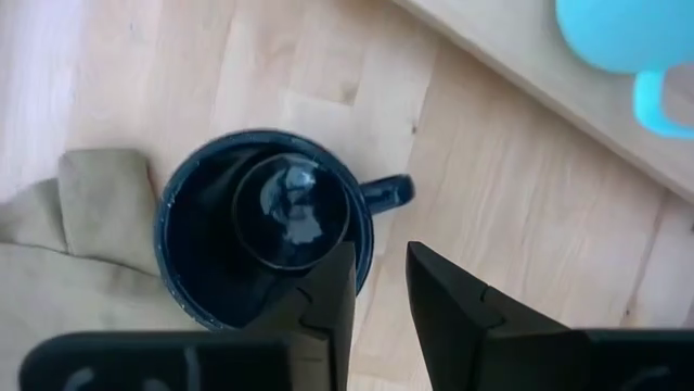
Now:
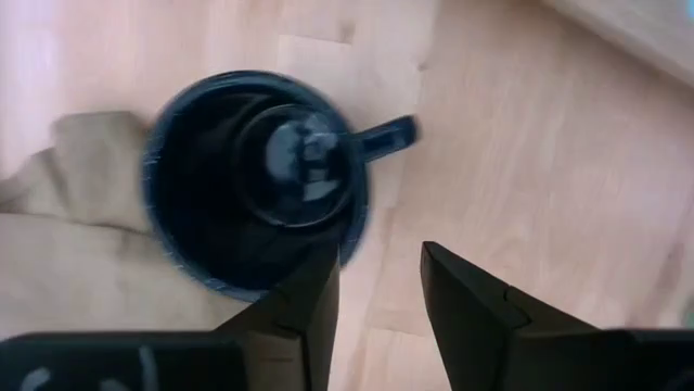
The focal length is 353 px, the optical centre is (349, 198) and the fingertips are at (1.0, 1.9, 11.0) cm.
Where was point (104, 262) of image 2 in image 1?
[93, 295]
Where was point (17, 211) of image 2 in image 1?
[5, 240]
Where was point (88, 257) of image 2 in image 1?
[75, 290]
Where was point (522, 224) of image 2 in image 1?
[497, 276]
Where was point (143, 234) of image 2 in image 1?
[135, 268]
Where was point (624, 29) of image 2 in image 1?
[578, 114]
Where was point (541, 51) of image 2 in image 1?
[517, 123]
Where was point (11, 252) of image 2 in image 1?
out of view
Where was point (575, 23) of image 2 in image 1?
[540, 103]
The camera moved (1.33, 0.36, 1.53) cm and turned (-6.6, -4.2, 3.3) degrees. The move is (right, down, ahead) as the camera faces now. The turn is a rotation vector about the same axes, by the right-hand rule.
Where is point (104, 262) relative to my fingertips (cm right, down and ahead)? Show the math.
Same point in image 1: (93, 295)
Lens distortion: small
Without the rotation = (93, 295) rotated by (6.6, 4.2, -3.3) degrees = (141, 262)
Parallax in x = 141 - 104 = 37 px
Pixels from centre = 141 - 349 = -208 px
Depth = (focal length × move right - pixels from centre × move ahead) / parallax = (353 × 1.33 - (-208) × 1.53) / 37 = (469.49 - (-318.24)) / 37 = 787.73 / 37 = 21.3 cm
Right of the camera ≈ -15.0 cm
Down from the camera ≈ 3.9 cm
Offset = (right, down, depth) - fingertips = (-15.0, 3.9, 21.3) - (1.0, 1.9, 11.0) = (-16.0, 2.0, 10.3) cm
Between the fingers? no
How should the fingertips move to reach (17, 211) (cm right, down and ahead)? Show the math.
Same point in image 1: (5, 240)
Lens distortion: small
Without the rotation = (5, 240) rotated by (6.6, 4.2, -3.3) degrees = (57, 215)
Parallax in x = 57 - 17 = 40 px
Pixels from centre = 57 - 349 = -292 px
Depth = (focal length × move right - pixels from centre × move ahead) / parallax = (353 × 1.33 - (-292) × 1.53) / 40 = (469.49 - (-446.76)) / 40 = 916.25 / 40 = 22.9 cm
Right of the camera ≈ -21.9 cm
Down from the camera ≈ 0.8 cm
Offset = (right, down, depth) - fingertips = (-21.9, 0.8, 22.9) - (1.0, 1.9, 11.0) = (-22.9, -1.1, 11.9) cm
Between the fingers? no
